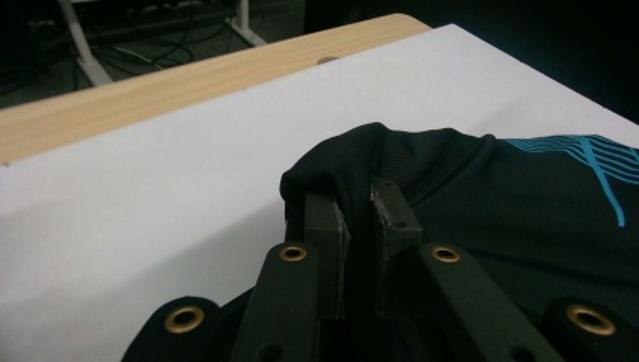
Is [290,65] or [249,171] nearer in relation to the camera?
[249,171]

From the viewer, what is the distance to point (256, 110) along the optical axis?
0.322m

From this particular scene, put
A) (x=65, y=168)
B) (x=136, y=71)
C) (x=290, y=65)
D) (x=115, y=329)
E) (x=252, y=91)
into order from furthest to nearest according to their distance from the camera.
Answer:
(x=136, y=71), (x=290, y=65), (x=252, y=91), (x=65, y=168), (x=115, y=329)

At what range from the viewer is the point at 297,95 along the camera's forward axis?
0.347 m

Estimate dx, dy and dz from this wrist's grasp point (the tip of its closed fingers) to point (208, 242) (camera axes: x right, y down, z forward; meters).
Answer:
(-0.086, 0.035, 0.112)

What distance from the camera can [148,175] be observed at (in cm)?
25.3

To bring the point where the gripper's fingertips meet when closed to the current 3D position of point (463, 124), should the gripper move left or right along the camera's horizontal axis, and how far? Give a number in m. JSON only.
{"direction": "right", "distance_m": 0.149}

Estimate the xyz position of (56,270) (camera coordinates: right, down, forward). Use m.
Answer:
(-0.161, 0.055, 0.198)

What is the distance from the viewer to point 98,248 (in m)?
0.211

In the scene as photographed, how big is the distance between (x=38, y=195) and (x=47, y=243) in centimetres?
4.3

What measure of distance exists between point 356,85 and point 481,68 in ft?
0.652

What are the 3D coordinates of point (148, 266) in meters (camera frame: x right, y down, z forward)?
(-0.110, 0.055, 0.209)

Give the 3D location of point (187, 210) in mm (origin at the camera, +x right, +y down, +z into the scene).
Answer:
(-97, 21, 239)

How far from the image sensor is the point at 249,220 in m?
0.242

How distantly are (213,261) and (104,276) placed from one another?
6.4cm

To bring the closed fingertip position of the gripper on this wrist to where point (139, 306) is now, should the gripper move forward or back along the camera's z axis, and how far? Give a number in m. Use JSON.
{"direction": "forward", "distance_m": 0.079}

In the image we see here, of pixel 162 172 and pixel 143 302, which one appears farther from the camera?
pixel 162 172

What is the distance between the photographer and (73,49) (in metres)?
1.413

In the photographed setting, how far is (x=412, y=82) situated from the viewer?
39.8 cm

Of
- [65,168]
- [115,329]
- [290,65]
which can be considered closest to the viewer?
[115,329]

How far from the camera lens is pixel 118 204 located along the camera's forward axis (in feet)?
0.766

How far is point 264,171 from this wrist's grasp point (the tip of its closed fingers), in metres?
0.171

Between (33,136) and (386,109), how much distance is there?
13.12 inches

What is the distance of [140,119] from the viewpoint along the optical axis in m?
0.318

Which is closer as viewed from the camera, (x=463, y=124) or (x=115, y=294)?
(x=115, y=294)

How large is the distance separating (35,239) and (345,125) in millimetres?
258

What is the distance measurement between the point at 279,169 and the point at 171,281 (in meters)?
0.119
